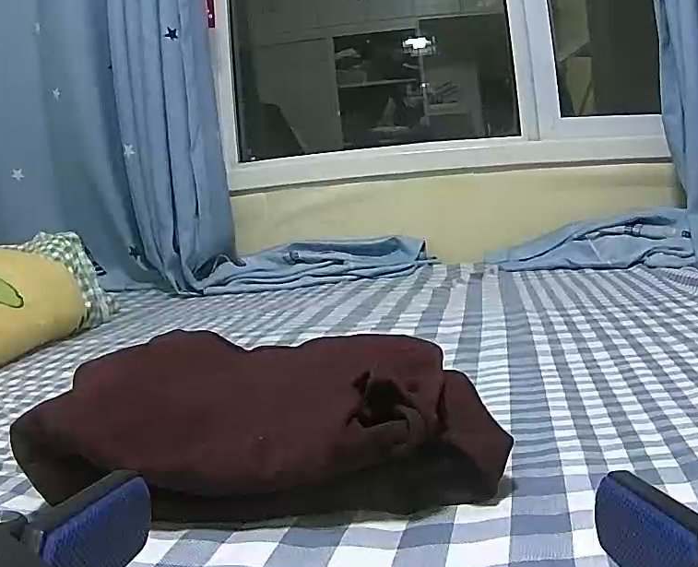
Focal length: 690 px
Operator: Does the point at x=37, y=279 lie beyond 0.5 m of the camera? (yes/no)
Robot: Yes
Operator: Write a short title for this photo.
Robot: Bundled Maroon Cloth Before a Window
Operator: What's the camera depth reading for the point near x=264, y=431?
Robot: 0.39 m
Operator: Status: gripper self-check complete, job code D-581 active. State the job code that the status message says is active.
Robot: The active job code is D-581.
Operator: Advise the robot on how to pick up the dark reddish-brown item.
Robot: Pinch a raised fold of the cloth between the jaws and lift slowly so it doesn't slip.
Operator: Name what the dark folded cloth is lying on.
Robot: A checked bed sheet
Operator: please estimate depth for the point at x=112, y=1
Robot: 1.55 m
